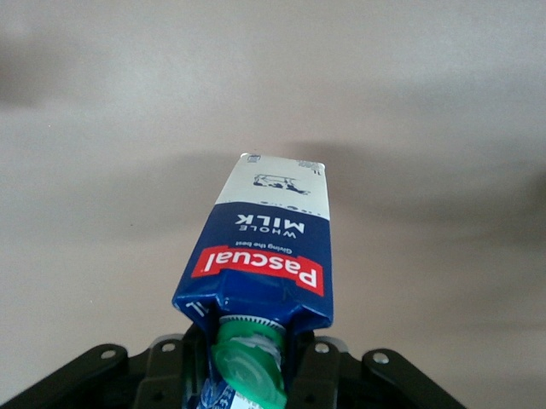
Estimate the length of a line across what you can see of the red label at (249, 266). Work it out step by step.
Physical size ≈ 5.4 cm
Opposite edges: (199, 259), (322, 277)
Size in the image = √((322 − 199)² + (277 − 259)²) = 124 px
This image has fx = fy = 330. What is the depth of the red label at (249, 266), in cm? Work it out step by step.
Distance from the camera = focal length × physical size ÷ size in the image = 330 × 5.4 ÷ 124 = 14.4 cm
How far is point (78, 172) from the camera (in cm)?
43.6
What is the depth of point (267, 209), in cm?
18.6
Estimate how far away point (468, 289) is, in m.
0.477
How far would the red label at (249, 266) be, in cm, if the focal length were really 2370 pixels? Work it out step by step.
Distance from the camera = focal length × physical size ÷ size in the image = 2370 × 5.4 ÷ 124 = 103.2 cm
